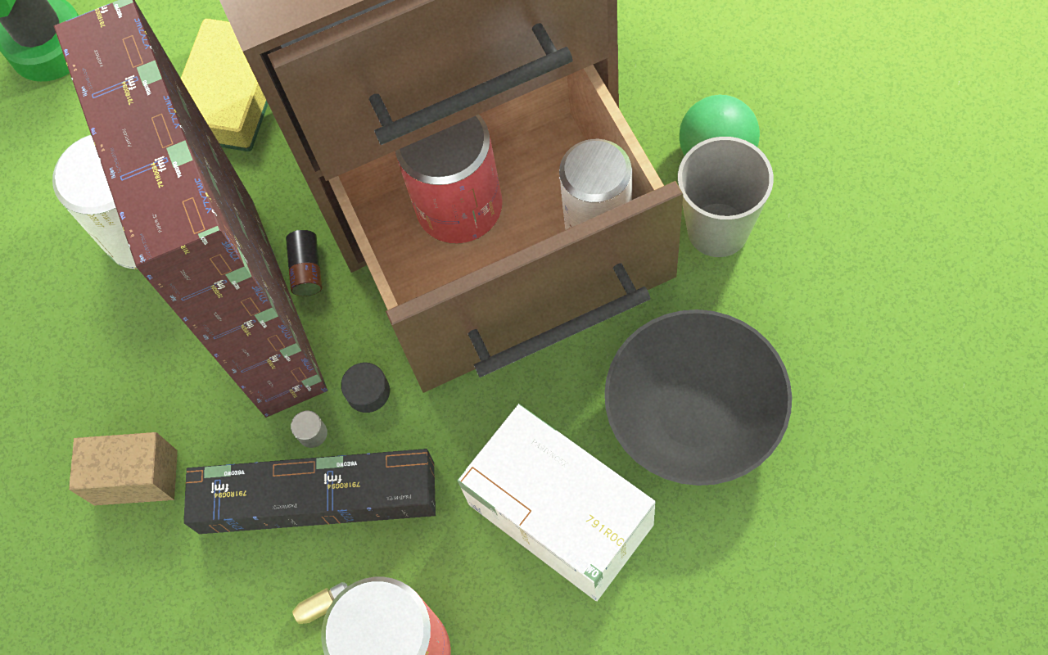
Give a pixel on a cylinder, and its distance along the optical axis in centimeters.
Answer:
(309, 429), 97.9 centimeters

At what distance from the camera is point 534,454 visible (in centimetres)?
90.5

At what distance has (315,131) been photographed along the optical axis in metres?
0.843

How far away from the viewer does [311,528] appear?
0.973 m

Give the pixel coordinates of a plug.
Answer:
(317, 604)

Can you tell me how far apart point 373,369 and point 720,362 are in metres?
0.277

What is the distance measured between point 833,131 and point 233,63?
0.528 m

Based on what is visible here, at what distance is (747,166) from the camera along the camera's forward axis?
99.1cm

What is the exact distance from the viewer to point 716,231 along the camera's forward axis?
0.975 meters

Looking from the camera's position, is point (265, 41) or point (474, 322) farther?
point (474, 322)

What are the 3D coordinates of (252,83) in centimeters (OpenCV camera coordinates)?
(-23.9, -21.5, 109.3)

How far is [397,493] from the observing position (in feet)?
3.080

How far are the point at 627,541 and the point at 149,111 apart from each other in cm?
43.5

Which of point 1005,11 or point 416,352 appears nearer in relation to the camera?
point 416,352

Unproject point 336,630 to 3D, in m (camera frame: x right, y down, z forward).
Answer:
(-0.126, 0.203, 0.831)

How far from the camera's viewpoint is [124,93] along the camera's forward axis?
794 millimetres

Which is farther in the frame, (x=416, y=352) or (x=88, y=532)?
(x=88, y=532)

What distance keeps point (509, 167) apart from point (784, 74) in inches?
10.16

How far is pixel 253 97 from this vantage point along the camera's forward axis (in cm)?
109.1
